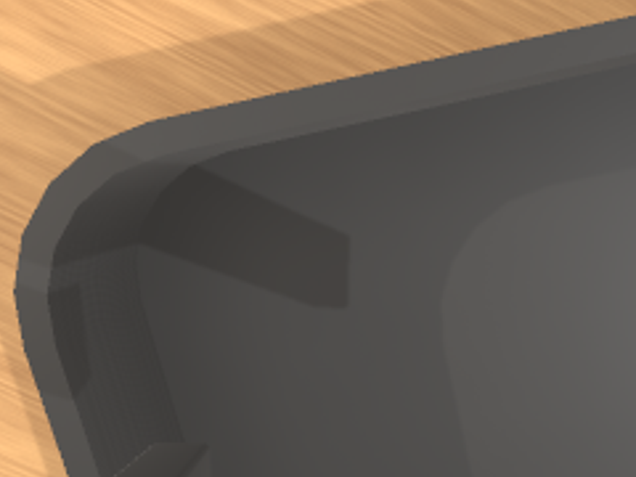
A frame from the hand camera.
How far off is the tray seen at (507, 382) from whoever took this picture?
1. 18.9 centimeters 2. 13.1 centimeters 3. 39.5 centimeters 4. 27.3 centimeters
1

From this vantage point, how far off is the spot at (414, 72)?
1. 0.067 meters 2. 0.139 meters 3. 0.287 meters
2

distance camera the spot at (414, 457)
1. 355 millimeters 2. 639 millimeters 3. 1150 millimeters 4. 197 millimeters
4

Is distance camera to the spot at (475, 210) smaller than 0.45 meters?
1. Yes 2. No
1

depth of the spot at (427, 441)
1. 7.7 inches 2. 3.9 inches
1

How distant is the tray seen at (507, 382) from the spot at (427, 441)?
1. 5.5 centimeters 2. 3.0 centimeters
2

